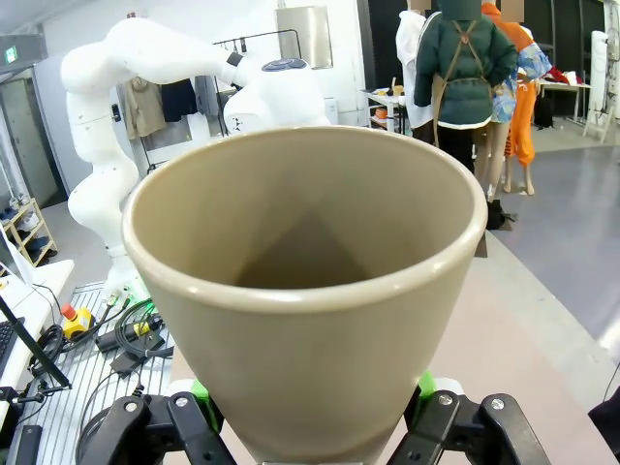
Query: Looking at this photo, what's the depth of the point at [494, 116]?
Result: 1867 millimetres
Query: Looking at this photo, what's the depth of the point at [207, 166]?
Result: 101 millimetres
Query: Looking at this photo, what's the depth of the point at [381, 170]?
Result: 110 millimetres
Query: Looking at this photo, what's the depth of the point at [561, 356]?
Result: 1290 millimetres
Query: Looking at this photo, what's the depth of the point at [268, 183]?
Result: 117 millimetres
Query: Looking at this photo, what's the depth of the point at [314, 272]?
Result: 137 millimetres
